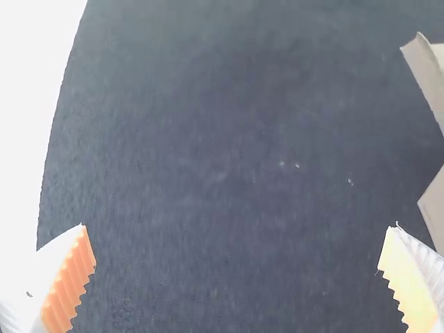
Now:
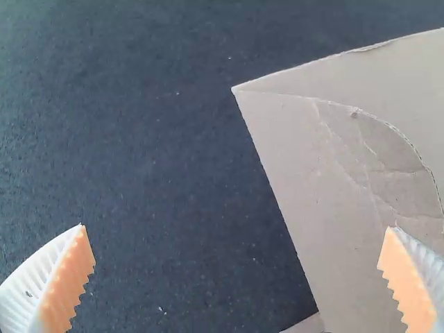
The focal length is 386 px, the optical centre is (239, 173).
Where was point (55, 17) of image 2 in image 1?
[258, 13]
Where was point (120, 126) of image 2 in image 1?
[321, 81]
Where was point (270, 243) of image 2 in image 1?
[412, 155]
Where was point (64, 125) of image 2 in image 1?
[281, 75]
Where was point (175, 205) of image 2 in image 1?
[358, 126]
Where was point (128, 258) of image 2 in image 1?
[330, 150]
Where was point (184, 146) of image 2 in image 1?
[361, 97]
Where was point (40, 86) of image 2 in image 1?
[258, 51]
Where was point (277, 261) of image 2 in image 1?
[417, 165]
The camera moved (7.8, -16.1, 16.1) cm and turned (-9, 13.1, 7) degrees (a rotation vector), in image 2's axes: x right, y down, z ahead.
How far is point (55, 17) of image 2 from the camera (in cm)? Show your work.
In image 1: (258, 13)
Lens distortion: too large to triangulate
Depth ≈ 34.8 cm
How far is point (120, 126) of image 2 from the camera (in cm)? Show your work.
In image 1: (321, 81)
Lens distortion: too large to triangulate
Depth ≈ 30.3 cm
